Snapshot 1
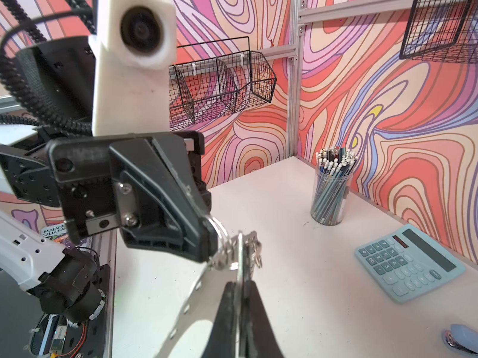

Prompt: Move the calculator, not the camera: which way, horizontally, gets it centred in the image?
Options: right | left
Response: left

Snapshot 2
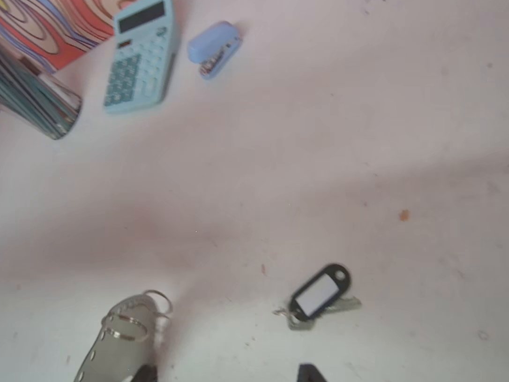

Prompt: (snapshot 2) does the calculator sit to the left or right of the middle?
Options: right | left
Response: left

